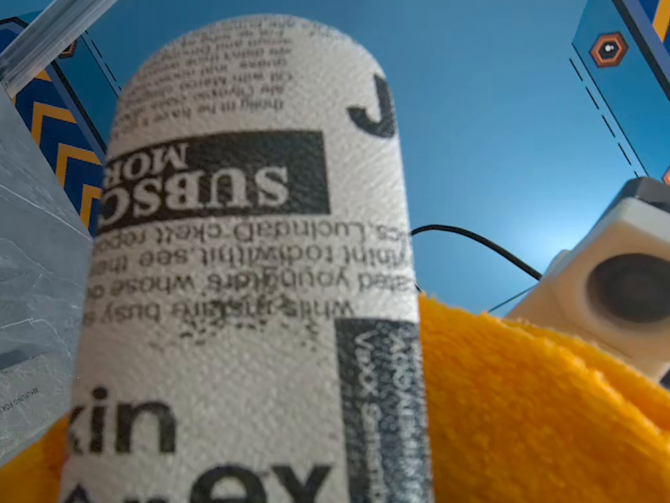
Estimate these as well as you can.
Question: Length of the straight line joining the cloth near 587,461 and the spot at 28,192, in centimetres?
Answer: Approx. 69.5 centimetres

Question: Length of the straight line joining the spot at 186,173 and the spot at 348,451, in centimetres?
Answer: Approx. 4.9 centimetres

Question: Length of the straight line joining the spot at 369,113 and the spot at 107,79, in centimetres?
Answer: Approx. 77.6 centimetres

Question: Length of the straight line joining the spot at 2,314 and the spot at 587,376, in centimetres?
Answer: Approx. 52.9 centimetres

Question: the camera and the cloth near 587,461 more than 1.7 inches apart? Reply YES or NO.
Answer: YES

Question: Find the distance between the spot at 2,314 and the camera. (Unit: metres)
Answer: Approx. 0.424 metres

